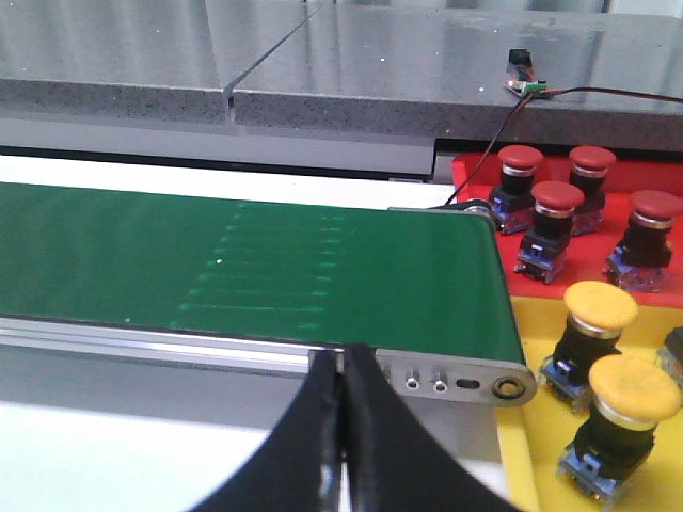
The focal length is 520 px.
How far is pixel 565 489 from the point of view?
0.928 ft

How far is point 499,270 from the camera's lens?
0.335 meters

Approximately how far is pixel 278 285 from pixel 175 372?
0.100m

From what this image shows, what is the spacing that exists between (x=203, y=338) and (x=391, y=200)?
32.2 centimetres

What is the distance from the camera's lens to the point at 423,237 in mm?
364

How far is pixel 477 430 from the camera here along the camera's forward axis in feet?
1.038

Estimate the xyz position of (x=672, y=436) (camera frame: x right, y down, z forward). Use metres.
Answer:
(0.198, 0.114, 0.313)

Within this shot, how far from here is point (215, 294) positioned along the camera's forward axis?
0.306 meters

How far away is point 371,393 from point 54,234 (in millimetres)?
338

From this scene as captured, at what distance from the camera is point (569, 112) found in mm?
521

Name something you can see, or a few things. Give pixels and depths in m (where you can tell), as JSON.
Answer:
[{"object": "yellow tray", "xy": [534, 321], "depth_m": 0.376}, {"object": "red tray", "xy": [495, 168]}]

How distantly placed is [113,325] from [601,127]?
1.567 feet

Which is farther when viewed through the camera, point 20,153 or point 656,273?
point 20,153

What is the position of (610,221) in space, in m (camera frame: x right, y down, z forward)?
(0.265, -0.022, 0.515)

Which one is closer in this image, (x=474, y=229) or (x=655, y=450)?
(x=655, y=450)

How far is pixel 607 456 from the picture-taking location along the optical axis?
256 mm

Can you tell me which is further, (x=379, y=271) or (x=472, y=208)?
(x=472, y=208)

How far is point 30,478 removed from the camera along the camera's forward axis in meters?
0.286
